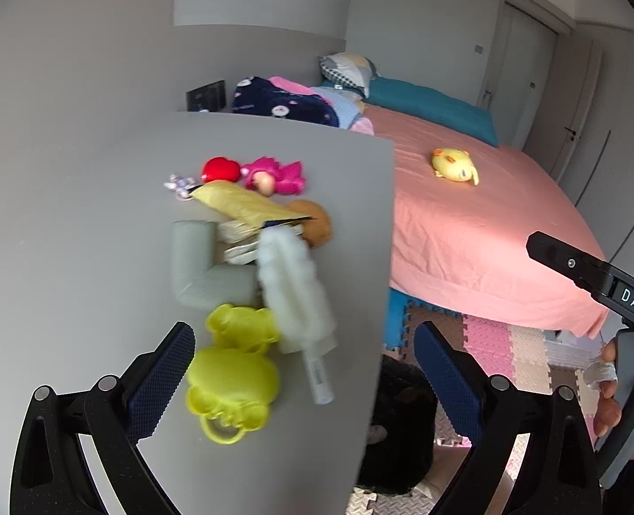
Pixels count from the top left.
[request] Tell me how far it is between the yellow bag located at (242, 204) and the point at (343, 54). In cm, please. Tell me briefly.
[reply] About 206.3 centimetres.
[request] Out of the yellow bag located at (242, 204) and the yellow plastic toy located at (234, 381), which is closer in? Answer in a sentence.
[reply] That would be the yellow plastic toy.
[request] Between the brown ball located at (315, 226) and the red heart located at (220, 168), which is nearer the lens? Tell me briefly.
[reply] Going with the brown ball.
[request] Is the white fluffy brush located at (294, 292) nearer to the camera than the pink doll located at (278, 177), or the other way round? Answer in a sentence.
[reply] The white fluffy brush is closest.
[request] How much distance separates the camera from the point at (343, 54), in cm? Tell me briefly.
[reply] 162.9 centimetres.
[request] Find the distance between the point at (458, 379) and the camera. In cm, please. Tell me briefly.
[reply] About 7.1 centimetres from the camera.
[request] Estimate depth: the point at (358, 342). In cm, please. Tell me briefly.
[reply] 18.3 centimetres.
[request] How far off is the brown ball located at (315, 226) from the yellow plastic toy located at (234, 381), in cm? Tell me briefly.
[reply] Roughly 14.0 centimetres in a straight line.
